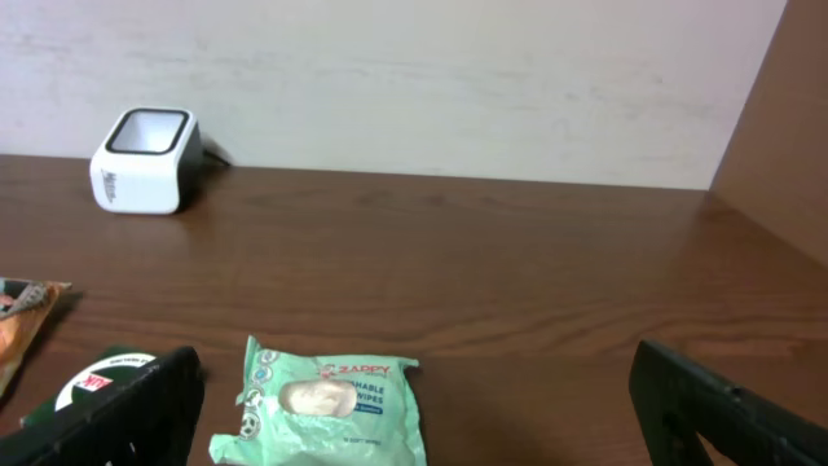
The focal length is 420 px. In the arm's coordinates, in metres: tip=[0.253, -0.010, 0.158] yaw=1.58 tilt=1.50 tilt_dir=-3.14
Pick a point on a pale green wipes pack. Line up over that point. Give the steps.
Pale green wipes pack: at (331, 414)
Going straight down, the gripper lands: below the image
Offset right in the image: about -0.036 m
Offset up in the image: about 0.089 m
Image right, in the arm's axes = (cos(yaw), sin(yaw)) = (cos(1.58), sin(1.58)) = (-0.009, 1.000)
Image up, in the arm's axes = (-sin(yaw), cos(yaw)) = (-1.000, -0.009)
Move = offset right * image right + offset up * image up = -0.036 * (-0.009, 1.000) + 0.089 * (-1.000, -0.009) = (-0.089, -0.037) m
Target = tip + move = (0.253, -0.010) + (-0.089, -0.037) = (0.164, -0.047) m
Distance to move = sqrt((-0.089)^2 + (-0.037)^2) = 0.096 m
Lined up to begin with (within 0.02 m)? 0.096 >= 0.02, so no
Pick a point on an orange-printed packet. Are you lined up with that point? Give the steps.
Orange-printed packet: at (27, 297)
Going straight down, the gripper lands: below the image
Offset right in the image: about -0.260 m
Offset up in the image: about 0.165 m
Image right, in the arm's axes = (cos(yaw), sin(yaw)) = (cos(1.58), sin(1.58)) = (-0.009, 1.000)
Image up, in the arm's axes = (-sin(yaw), cos(yaw)) = (-1.000, -0.009)
Move = offset right * image right + offset up * image up = -0.260 * (-0.009, 1.000) + 0.165 * (-1.000, -0.009) = (-0.163, -0.261) m
Target = tip + move = (0.253, -0.010) + (-0.163, -0.261) = (0.090, -0.271) m
Distance to move = sqrt((-0.163)^2 + (-0.261)^2) = 0.308 m
Lined up (within 0.02 m)? 0.308 >= 0.02, so no
